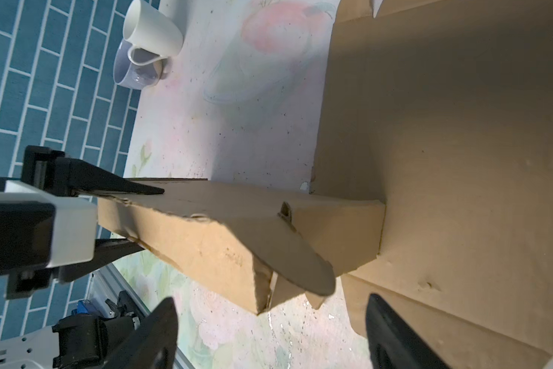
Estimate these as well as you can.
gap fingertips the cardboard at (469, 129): 23 cm
